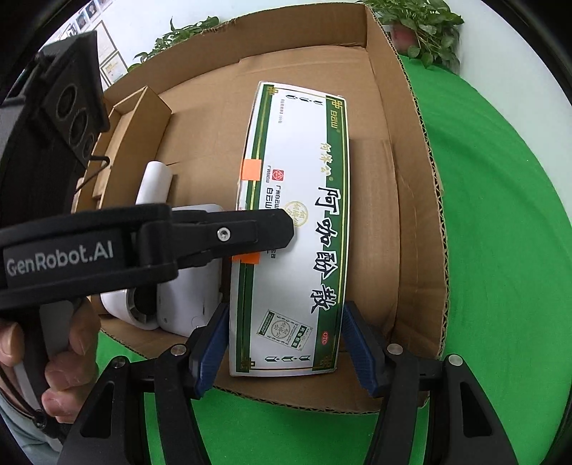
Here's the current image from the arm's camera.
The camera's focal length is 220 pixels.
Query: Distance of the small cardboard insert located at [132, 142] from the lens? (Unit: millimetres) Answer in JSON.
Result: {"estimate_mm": 178}
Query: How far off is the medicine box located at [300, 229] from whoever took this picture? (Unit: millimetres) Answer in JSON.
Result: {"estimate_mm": 124}
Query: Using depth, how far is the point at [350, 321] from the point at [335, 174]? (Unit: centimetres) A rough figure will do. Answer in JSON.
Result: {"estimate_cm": 9}
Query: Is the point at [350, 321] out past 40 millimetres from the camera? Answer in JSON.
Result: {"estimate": true}
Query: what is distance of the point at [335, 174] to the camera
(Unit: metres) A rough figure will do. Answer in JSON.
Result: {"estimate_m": 0.13}
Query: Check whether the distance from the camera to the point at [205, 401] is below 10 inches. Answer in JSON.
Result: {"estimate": true}
